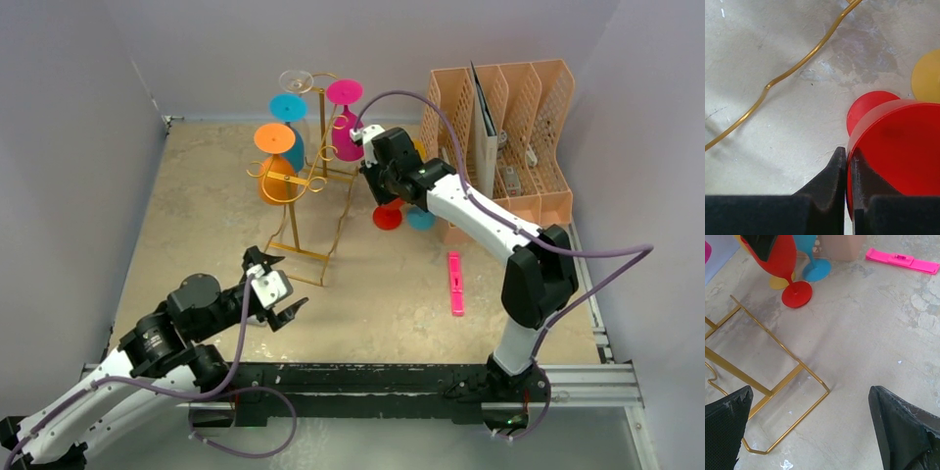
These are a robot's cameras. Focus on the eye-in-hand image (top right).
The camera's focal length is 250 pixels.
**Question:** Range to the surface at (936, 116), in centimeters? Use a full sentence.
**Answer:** Measured from the camera, the surface at (936, 116) is 13.4 centimeters away.

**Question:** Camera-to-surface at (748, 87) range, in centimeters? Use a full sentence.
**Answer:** In this image, the depth of the surface at (748, 87) is roughly 29.6 centimeters.

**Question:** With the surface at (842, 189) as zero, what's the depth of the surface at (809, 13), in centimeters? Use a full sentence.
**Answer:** From the camera, the surface at (809, 13) is more distant than the surface at (842, 189) by 19.0 centimeters.

